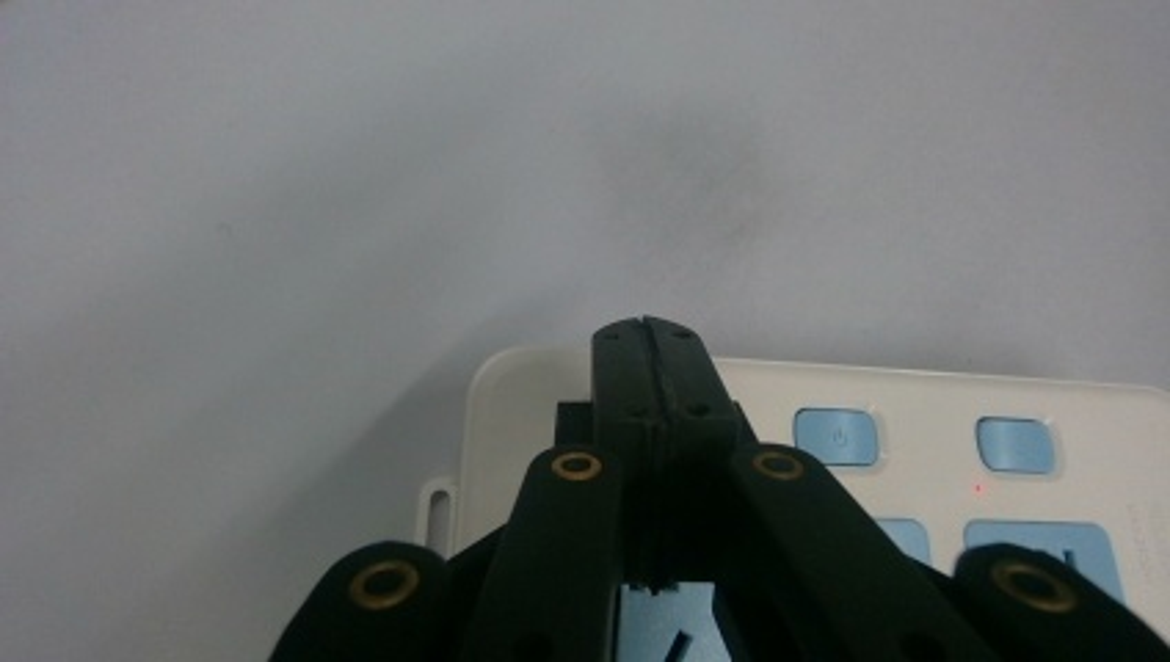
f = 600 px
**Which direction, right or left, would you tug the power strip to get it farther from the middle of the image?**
right

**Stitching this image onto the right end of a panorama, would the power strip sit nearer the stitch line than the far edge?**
no

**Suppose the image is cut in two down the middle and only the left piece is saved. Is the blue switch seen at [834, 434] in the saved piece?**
no

